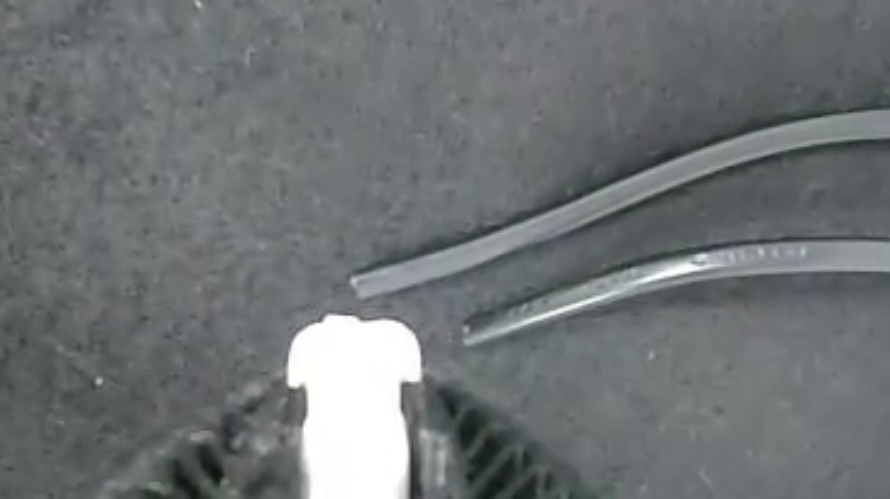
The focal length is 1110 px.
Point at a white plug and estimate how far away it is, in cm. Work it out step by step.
Pixel: (353, 363)
Edges: (302, 466), (409, 476)
Size in pixels = sqrt((409 - 302)**2 + (476 - 466)**2) = 107 px
True size ~ 1.2 cm
Distance from the camera = focal length * true size / size in pixels = 1110 * 1.2 / 107 = 12.4 cm
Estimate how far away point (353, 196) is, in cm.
17.5
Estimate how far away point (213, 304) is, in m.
0.180
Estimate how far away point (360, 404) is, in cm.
12.4
